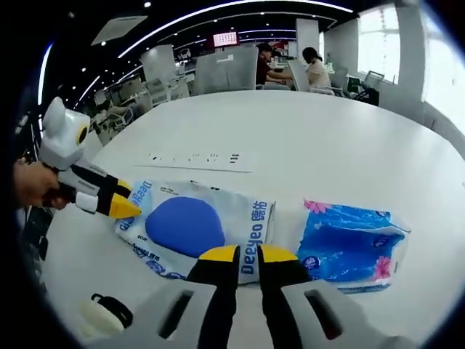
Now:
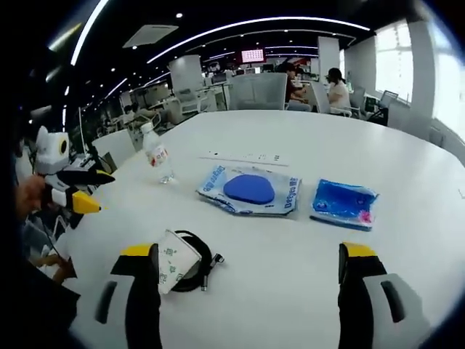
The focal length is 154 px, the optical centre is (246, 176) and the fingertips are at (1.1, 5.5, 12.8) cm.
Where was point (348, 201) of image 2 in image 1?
[358, 245]
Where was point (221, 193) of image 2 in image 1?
[143, 235]
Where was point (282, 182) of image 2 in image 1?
[239, 213]
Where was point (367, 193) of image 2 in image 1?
[393, 233]
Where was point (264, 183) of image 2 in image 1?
[206, 215]
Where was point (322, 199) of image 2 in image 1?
[313, 253]
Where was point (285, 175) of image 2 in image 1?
[243, 196]
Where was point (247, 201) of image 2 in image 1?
[180, 251]
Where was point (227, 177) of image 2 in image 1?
[153, 201]
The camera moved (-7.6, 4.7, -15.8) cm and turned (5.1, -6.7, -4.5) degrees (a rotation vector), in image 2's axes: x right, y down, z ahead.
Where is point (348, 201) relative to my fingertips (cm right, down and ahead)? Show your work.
In image 1: (358, 245)
Lens distortion: too large to triangulate
Estimated depth ~ 25.4 cm
Right of the camera ~ 20.2 cm
Down from the camera ~ 4.8 cm
Offset = (right, down, depth) - fingertips = (20.2, 4.8, 25.4) - (1.1, 5.5, 12.8) = (19.1, -0.7, 12.6) cm
Is that point where the fingertips would close? no
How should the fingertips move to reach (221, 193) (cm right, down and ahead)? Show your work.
In image 1: (143, 235)
Lens distortion: too large to triangulate
Estimated depth ~ 33.7 cm
Right of the camera ~ -5.3 cm
Down from the camera ~ 3.7 cm
Offset = (right, down, depth) - fingertips = (-5.3, 3.7, 33.7) - (1.1, 5.5, 12.8) = (-6.4, -1.8, 20.9) cm
Is that point where the fingertips would close? no
